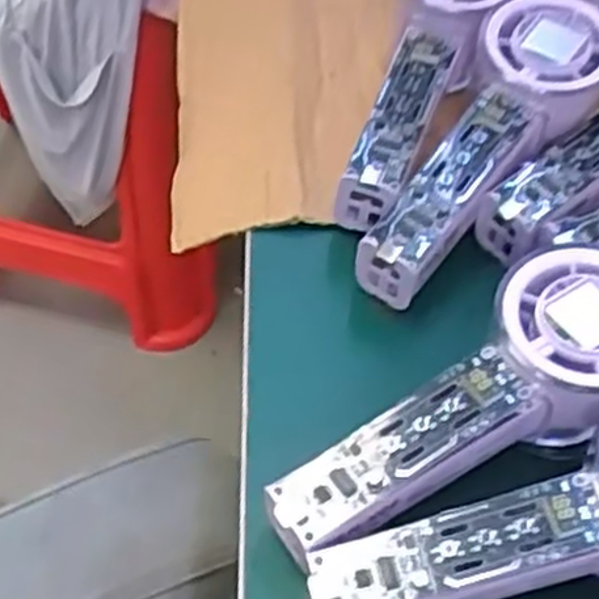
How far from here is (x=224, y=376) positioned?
50.09 inches

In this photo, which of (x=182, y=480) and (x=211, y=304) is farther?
(x=211, y=304)

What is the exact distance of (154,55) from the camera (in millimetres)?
974

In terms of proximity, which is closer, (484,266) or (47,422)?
(484,266)

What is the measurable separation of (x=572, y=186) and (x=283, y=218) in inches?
4.61

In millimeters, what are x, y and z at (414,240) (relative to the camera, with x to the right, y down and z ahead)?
(44, -22, 364)

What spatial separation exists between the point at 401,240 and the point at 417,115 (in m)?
0.067

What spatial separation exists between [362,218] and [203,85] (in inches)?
6.06

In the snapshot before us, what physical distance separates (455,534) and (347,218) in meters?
0.157

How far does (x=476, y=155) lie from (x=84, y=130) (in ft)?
2.319

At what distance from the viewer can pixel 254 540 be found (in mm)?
331

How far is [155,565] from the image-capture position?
514mm

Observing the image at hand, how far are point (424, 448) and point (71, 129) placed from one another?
800 millimetres

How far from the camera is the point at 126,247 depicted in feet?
3.788

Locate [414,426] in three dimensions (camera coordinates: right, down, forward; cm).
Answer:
(3.7, 4.1, 30.8)

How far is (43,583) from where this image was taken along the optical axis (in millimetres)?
494

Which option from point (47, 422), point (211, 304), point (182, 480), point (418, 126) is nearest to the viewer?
point (418, 126)

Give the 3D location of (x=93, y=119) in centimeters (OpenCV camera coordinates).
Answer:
(-21.8, -19.0, 99.6)

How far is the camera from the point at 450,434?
306 mm

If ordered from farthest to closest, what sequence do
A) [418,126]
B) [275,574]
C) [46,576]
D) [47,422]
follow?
1. [47,422]
2. [46,576]
3. [418,126]
4. [275,574]

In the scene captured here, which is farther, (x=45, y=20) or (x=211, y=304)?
(x=211, y=304)

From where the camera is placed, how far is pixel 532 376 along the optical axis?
0.312m

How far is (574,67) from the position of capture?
394 millimetres
